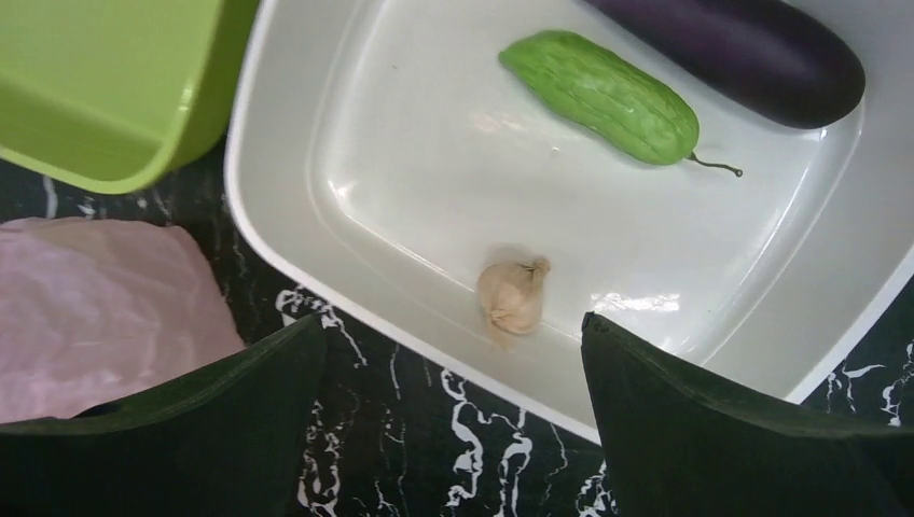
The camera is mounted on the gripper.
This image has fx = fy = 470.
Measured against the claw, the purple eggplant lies right.
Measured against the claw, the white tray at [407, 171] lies left.
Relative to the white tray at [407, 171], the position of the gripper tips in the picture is lower.
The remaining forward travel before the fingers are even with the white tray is 18.8 centimeters.
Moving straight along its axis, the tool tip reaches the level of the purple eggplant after 16.5 centimeters.
